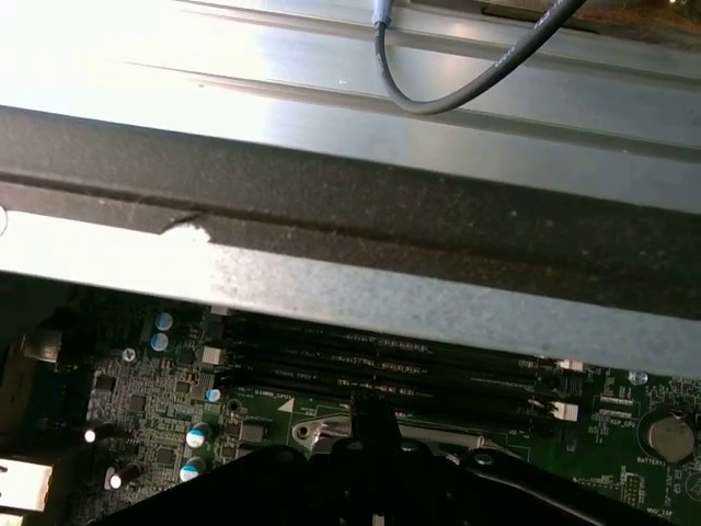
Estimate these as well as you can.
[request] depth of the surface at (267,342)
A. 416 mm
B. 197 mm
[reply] B
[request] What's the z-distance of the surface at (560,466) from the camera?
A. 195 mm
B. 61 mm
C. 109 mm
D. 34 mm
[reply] A
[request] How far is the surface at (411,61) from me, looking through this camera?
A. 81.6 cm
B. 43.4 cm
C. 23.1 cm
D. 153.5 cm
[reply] C
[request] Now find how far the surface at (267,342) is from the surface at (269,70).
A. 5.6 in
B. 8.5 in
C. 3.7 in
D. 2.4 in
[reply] A
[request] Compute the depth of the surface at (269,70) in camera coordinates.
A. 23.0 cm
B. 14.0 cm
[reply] A
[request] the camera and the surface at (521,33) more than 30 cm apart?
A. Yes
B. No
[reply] B
